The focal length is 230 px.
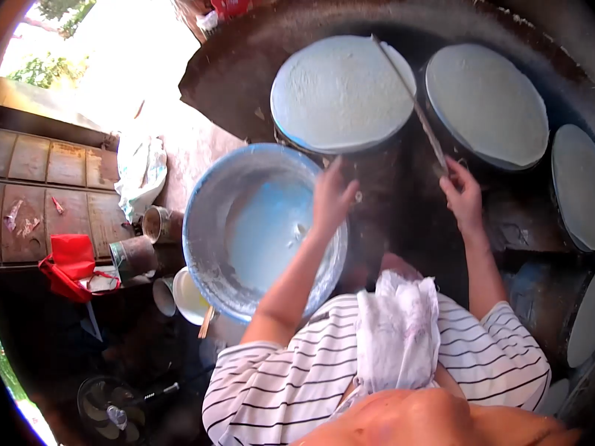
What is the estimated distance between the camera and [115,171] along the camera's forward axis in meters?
1.656

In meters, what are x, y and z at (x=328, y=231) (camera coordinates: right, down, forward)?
(0.054, 0.016, 0.400)

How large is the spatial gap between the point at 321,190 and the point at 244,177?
0.439 meters

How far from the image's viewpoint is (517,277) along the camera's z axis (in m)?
0.652

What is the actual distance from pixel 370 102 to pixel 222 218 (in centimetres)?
65.6

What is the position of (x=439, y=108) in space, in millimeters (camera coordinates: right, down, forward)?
(315, -255, 391)

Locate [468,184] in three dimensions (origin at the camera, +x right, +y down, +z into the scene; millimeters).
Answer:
(293, -65, 309)

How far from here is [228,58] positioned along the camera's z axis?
632 mm

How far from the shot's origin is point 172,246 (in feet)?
5.613

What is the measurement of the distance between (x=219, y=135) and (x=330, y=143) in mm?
1489

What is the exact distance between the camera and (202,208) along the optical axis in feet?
2.500

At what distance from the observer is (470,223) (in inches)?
11.79

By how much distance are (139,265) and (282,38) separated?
158.8cm

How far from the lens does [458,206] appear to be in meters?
0.311

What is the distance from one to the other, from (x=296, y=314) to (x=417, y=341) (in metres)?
0.245

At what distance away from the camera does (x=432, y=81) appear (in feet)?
1.295

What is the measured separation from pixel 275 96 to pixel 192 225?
0.504 metres

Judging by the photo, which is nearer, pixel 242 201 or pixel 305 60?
pixel 305 60

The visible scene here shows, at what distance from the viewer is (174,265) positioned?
159.5 cm
